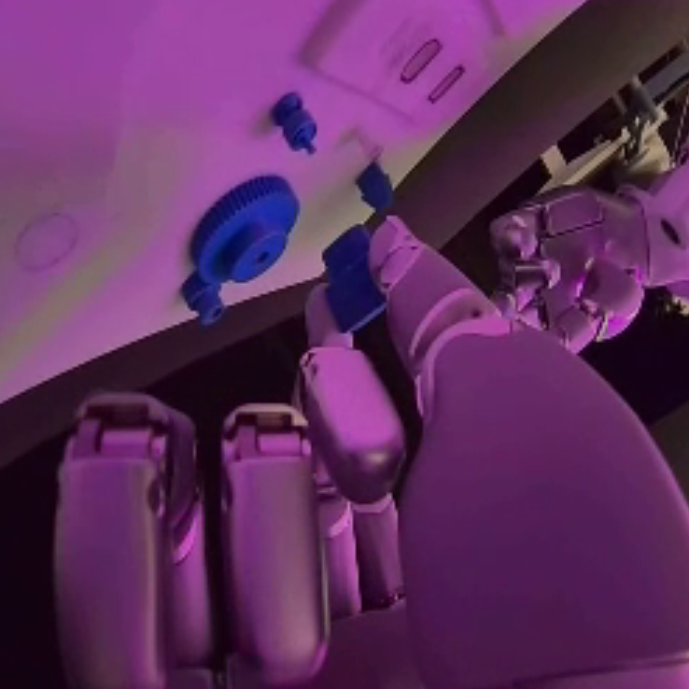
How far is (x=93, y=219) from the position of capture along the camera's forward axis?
0.411 feet

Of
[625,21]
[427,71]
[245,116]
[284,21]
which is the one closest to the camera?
[284,21]

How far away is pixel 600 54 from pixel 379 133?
0.937 ft

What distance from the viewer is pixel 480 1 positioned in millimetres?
145

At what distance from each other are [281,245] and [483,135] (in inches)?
9.25

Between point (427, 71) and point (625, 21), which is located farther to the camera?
point (625, 21)

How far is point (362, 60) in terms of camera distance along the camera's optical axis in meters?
0.140

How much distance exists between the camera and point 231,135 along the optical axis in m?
0.145

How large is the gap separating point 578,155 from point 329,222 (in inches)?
60.74

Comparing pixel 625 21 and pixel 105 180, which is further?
pixel 625 21

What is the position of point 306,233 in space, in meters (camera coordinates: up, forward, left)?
(0.064, 0.274, 0.028)

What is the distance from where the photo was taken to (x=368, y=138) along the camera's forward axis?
0.697 ft

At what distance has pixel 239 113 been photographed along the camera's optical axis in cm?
13.7

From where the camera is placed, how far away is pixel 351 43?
128 mm

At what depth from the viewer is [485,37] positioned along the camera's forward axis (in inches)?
6.80

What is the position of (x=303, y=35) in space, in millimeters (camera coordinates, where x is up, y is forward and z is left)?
(90, 123, 18)

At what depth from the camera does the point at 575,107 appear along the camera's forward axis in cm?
42.0

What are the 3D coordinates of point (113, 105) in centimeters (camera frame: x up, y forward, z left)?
(5.7, 9.6, 7.0)

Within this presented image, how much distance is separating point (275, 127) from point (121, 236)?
7.4 cm

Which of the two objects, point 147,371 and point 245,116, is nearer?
point 245,116

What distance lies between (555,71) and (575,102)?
16.8 cm

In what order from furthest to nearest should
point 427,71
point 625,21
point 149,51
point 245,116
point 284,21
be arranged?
1. point 625,21
2. point 427,71
3. point 245,116
4. point 284,21
5. point 149,51

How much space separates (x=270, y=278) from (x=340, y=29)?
18.9 centimetres
